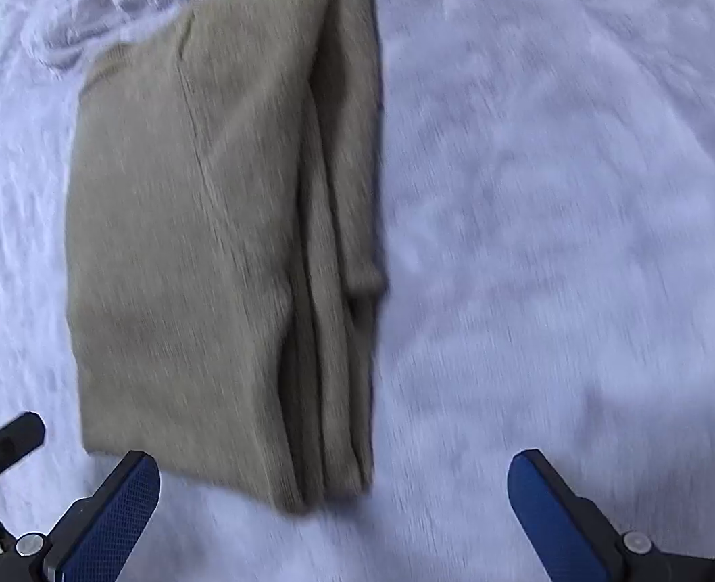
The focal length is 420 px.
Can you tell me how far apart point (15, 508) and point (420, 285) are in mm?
637

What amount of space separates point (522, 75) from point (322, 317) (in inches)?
4.88

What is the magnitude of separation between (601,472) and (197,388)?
0.537 ft

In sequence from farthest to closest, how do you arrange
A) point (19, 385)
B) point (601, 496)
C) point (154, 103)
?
point (19, 385), point (154, 103), point (601, 496)

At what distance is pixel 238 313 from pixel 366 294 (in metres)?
0.050

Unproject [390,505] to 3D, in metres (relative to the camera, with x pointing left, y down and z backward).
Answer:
(-0.014, 0.081, -0.143)

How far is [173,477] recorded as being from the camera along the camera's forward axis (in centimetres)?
20.4

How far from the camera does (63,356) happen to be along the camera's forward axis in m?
0.296

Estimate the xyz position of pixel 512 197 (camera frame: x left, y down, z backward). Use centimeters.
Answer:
(-5.6, -3.5, -14.1)

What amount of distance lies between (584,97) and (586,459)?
0.411ft

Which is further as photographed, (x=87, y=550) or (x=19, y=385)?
(x=19, y=385)

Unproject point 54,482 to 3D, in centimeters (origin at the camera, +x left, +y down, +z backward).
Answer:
(30.5, 18.5, -30.2)

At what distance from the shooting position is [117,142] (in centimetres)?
19.8

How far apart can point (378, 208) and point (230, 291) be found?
0.218 feet

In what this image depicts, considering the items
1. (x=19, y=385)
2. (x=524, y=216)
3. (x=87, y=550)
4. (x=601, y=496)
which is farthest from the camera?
(x=19, y=385)

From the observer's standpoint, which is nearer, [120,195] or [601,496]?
[601,496]

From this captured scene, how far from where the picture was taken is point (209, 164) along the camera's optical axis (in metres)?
0.163

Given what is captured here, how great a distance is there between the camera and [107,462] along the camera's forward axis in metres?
0.240

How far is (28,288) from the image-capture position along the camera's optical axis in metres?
0.353

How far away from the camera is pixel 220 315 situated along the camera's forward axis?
160mm

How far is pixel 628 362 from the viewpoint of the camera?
0.364ft

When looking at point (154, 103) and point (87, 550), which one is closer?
point (87, 550)

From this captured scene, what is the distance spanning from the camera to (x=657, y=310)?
10.9cm
